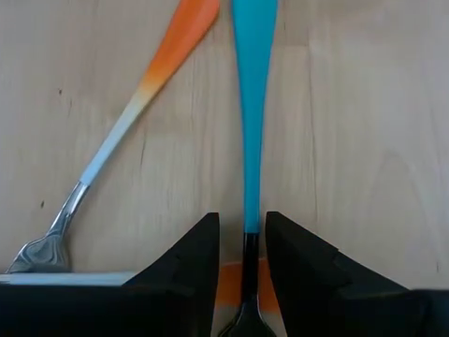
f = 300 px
Hit the orange-tipped utensil seen at x=43, y=256 from its left side, as seen in the image: would it move toward the picture's middle?
Yes.

Rotating the image by a half turn, which half holds the orange-tipped utensil seen at x=43, y=256, right or left?
Right.

